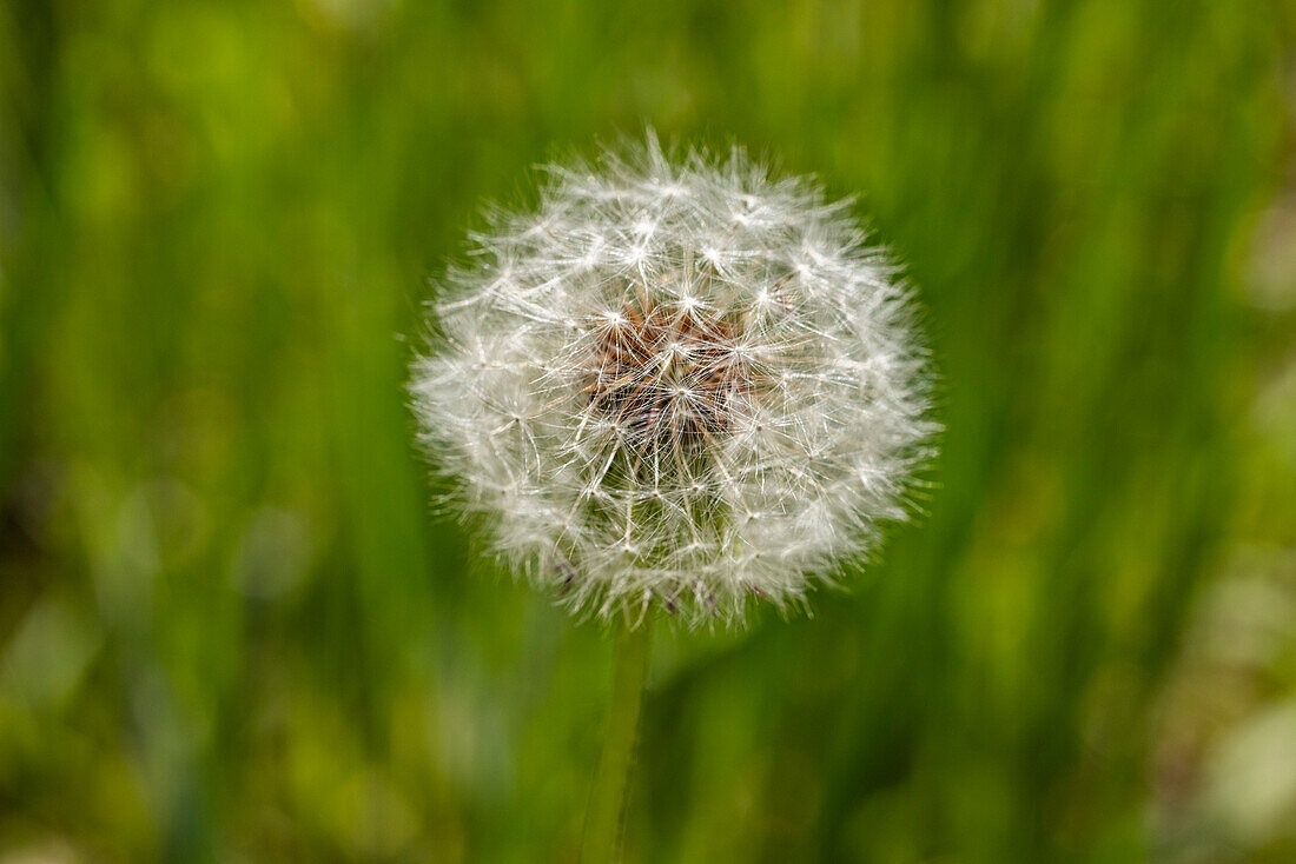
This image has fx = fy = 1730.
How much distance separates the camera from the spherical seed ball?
The photo places the spherical seed ball at a depth of 145 mm.
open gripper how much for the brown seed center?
The width of the brown seed center is 14 mm.
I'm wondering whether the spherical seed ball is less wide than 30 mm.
Nope
